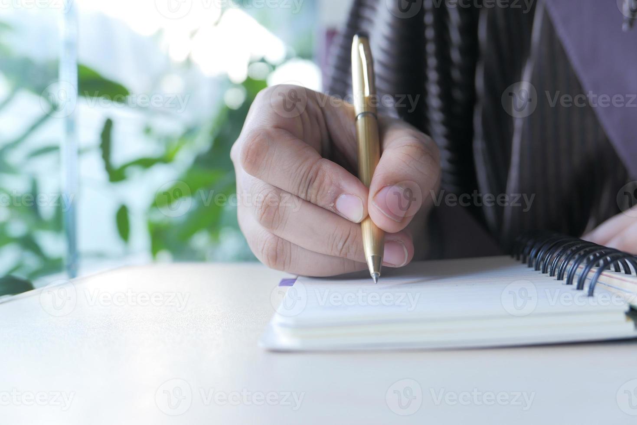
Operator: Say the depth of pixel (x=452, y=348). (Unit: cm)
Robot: Pixel (x=452, y=348) sits about 20.7cm away.
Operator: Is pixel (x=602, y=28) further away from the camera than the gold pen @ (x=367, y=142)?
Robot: Yes.
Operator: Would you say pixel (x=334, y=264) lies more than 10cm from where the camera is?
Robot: Yes.
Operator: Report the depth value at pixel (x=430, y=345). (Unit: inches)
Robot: Pixel (x=430, y=345) sits about 8.1in away.
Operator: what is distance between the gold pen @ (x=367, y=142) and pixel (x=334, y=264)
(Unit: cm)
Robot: It's about 6.0cm.
